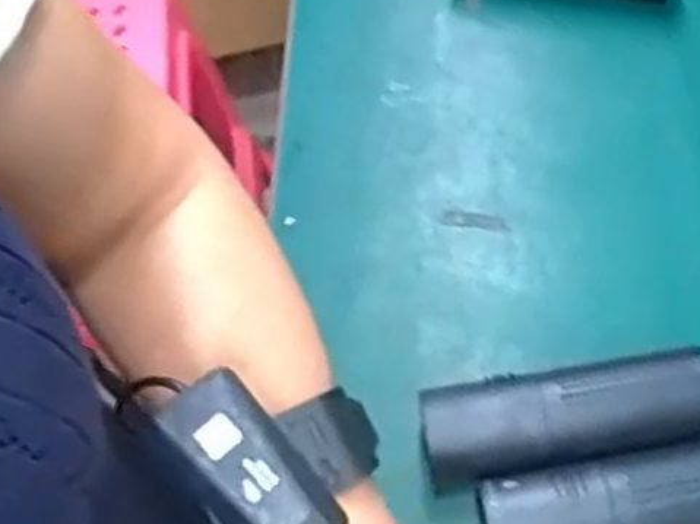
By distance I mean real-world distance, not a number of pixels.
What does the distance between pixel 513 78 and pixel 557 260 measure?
0.15 meters

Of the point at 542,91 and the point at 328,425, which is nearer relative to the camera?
the point at 328,425

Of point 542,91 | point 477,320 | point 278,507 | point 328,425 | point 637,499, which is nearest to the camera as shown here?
point 278,507

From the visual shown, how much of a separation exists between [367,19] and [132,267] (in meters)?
0.46

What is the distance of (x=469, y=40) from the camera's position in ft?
2.34

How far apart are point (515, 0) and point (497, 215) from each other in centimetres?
19.3

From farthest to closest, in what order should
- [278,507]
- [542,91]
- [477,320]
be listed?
[542,91], [477,320], [278,507]

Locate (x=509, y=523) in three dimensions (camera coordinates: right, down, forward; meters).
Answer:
(0.082, 0.135, 0.494)

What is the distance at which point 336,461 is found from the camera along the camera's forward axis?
1.180ft

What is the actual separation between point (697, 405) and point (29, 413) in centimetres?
39.9

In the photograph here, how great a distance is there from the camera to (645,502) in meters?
0.49

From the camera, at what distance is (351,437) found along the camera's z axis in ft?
1.21

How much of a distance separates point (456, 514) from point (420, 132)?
0.887 feet

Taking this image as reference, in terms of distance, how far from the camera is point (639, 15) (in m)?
0.70

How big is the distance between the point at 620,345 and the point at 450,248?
126 mm

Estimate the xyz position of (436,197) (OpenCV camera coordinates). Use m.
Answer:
(0.058, -0.043, 0.649)

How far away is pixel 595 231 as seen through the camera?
0.62 m

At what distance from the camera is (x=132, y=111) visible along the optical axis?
12.94 inches

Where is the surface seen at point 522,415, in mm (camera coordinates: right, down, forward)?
(94, 84, 521)

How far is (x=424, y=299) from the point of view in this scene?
0.61 meters

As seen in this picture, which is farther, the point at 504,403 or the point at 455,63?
the point at 455,63

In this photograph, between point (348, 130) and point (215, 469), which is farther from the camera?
point (348, 130)

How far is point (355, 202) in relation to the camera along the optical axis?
2.161 ft
